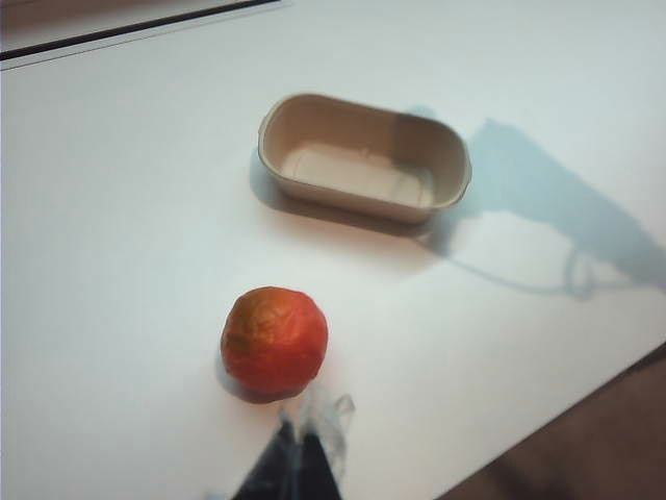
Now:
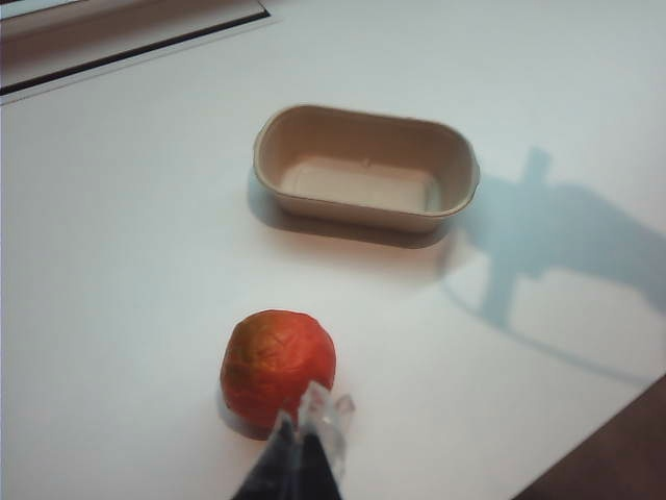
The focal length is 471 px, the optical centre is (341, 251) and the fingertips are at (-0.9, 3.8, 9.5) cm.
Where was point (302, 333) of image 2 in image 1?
[299, 310]
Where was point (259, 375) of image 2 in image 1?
[258, 345]
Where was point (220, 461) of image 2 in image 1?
[219, 422]
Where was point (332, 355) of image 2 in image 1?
[325, 331]
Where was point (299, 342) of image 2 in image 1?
[295, 317]
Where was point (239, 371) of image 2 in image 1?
[240, 340]
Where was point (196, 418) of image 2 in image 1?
[196, 382]
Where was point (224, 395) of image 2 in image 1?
[224, 361]
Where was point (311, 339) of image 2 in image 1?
[307, 315]
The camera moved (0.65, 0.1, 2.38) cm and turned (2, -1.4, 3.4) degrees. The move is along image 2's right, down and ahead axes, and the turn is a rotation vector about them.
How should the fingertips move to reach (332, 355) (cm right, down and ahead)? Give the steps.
Same point in image 1: (325, 331)
Lens distortion: small
Corrected for the turn = (325, 331) rotated by (-2, 1.4, -3.4) degrees = (342, 348)
Parallax in x = 342 − 332 = 10 px
Pixels from centre = 342 − 341 = 1 px
Depth = (focal length × move right − pixels from centre × move ahead) ÷ parallax = (471 × 0.65 − 1 × 2.38) ÷ 10 = (306.15 − 2.38) ÷ 10 = 303.77 ÷ 10 = 30.4 cm
Right of the camera = (x − centre x) × depth ÷ focal length = (332 − 341) × 30.4 ÷ 471 = -0.6 cm
Down from the camera = (y − centre y) × depth ÷ focal length = (355 − 251) × 30.4 ÷ 471 = 6.7 cm
From the fingertips = (right, down, depth) − fingertips = (-0.6, 6.7, 30.4) − (-0.9, 3.8, 9.5) = (0.3, 2.9, 20.9) cm
Would closing now pinch that exact spot? no
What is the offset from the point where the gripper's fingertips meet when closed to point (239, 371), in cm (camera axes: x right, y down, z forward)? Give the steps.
Same point in image 1: (240, 340)
Lens distortion: small
Corrected for the turn = (240, 340) rotated by (-2, 1.4, -3.4) degrees = (257, 362)
Parallax in x = 257 − 239 = 18 px
Pixels from centre = 257 − 341 = -84 px
Depth = (focal length × move right − pixels from centre × move ahead) ÷ parallax = (471 × 0.65 − (-84) × 2.38) ÷ 18 = (306.15 − (-199.92)) ÷ 18 = 506.07 ÷ 18 = 28.1 cm
Right of the camera = (x − centre x) × depth ÷ focal length = (239 − 341) × 28.1 ÷ 471 = -6.1 cm
Down from the camera = (y − centre y) × depth ÷ focal length = (371 − 251) × 28.1 ÷ 471 = 7.2 cm
From the fingertips = (right, down, depth) − fingertips = (-6.1, 7.2, 28.1) − (-0.9, 3.8, 9.5) = (-5.2, 3.4, 18.6) cm
Would closing now pinch that exact spot? no
